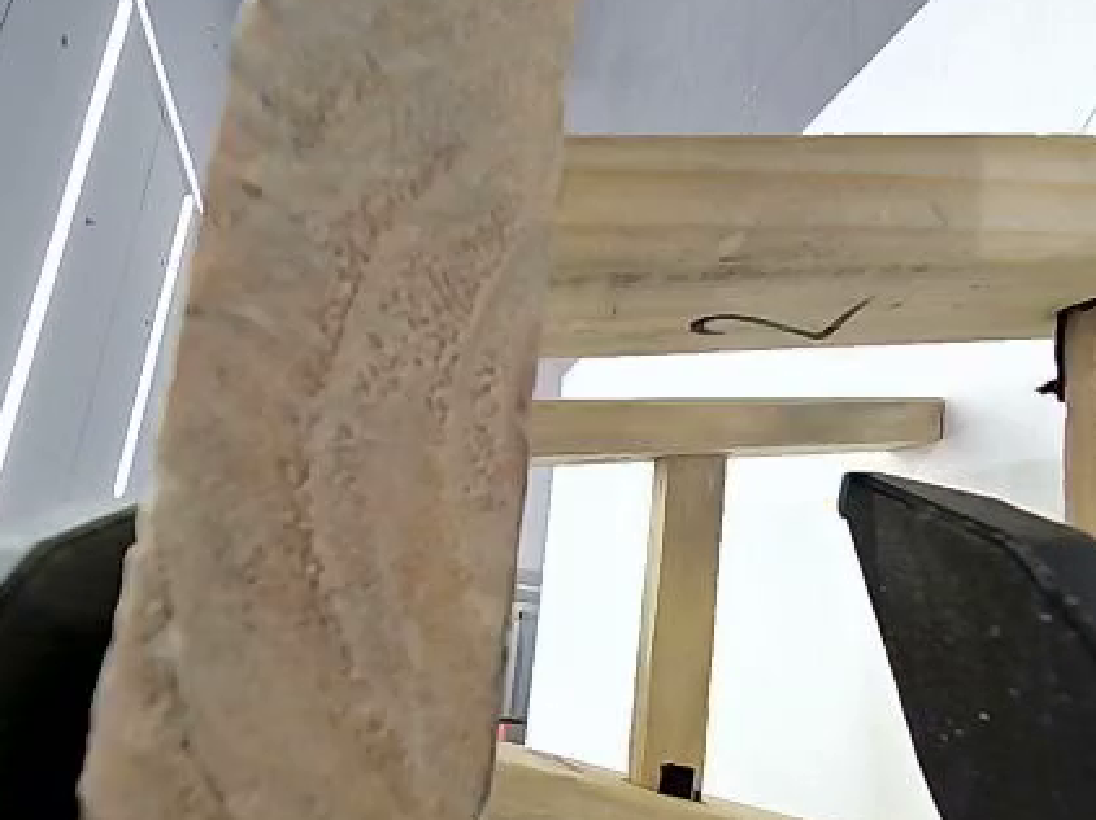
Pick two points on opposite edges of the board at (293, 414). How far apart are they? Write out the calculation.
Real size ~ 3.1 cm
Endpoints: (167, 397), (524, 446)
Apparent size = sqrt((524 - 167)**2 + (446 - 397)**2) = 360 px
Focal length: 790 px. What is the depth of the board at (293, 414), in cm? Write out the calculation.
Distance from the camera = focal length * real size / apparent size = 790 * 3.1 / 360 = 6.8 cm
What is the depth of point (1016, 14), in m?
0.30
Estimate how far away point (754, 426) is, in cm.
29.3
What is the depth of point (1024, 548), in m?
0.07
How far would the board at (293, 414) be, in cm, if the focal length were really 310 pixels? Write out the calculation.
Distance from the camera = focal length * real size / apparent size = 310 * 3.1 / 360 = 2.7 cm
